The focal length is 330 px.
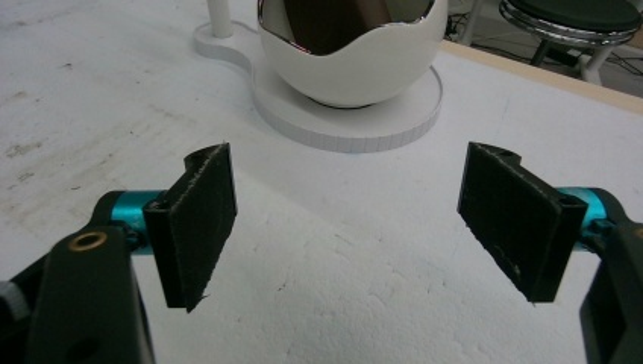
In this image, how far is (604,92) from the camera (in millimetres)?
323

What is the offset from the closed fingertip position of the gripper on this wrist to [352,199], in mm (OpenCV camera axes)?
(12, 5, 104)

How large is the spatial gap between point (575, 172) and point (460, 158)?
85mm

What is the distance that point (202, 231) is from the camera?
0.288 ft

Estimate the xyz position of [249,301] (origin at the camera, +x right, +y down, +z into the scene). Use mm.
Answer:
(-37, 61, 169)

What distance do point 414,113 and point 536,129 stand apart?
10.7cm

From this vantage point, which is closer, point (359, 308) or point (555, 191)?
point (555, 191)

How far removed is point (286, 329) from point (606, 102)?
1.165ft

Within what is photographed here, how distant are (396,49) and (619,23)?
0.886 metres

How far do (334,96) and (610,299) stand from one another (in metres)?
0.191

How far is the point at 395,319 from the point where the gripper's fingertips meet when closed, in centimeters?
8.8

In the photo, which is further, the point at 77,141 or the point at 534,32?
the point at 534,32

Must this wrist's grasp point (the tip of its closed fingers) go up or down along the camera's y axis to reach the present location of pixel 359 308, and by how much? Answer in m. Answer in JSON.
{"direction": "down", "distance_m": 0.059}

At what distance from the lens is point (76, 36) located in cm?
34.5

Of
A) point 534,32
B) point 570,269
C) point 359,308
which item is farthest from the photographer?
point 534,32

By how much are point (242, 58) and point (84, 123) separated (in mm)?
143

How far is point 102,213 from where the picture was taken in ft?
0.266

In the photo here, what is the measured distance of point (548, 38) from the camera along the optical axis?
0.780 m

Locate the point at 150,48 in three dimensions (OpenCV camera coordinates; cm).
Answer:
(-17.4, -13.7, 33.6)

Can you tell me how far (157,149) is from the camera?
239 millimetres

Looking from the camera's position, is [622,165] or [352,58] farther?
[622,165]

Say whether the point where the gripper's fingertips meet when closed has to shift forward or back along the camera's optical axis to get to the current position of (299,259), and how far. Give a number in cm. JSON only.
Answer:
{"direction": "forward", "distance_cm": 7.4}

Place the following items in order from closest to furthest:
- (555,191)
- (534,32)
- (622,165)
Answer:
(555,191)
(622,165)
(534,32)

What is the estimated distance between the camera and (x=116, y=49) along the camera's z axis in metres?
0.331

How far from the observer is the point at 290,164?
0.234 m

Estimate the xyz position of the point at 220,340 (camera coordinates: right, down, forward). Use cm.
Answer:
(-4.8, 7.5, 15.6)

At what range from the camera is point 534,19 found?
0.780 m
